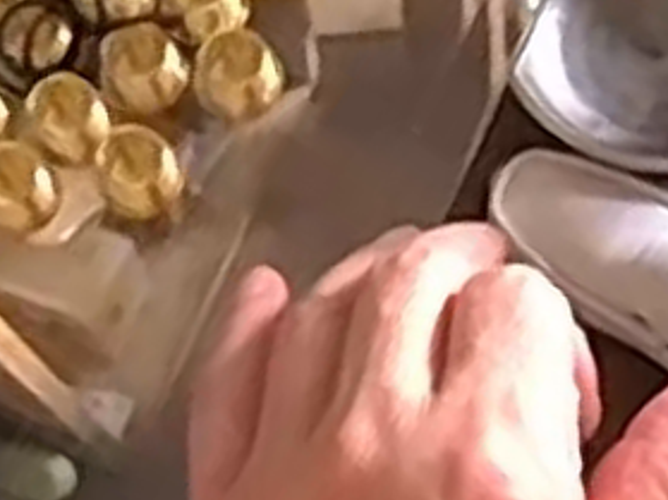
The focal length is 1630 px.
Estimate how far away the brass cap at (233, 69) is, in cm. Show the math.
Endpoints: (238, 28), (238, 122)
Actual size ≈ 2.4 cm
Apparent size = 122 − 28 = 94 px
Depth = focal length × actual size / apparent size = 1630 × 2.4 / 94 = 41.6 cm
